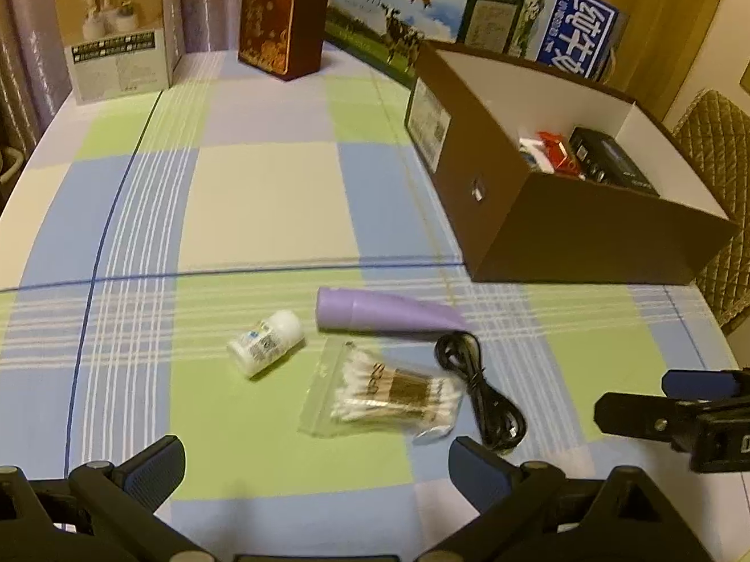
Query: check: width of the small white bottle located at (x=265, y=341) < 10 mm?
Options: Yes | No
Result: No
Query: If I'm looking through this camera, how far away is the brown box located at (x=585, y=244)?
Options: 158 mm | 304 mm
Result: 304 mm
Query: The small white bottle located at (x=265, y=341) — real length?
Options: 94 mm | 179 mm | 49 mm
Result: 49 mm
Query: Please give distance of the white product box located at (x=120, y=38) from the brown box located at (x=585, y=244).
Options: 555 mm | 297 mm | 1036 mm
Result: 555 mm
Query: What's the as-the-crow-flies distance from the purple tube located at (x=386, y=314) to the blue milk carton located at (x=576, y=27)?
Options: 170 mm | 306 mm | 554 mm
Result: 554 mm
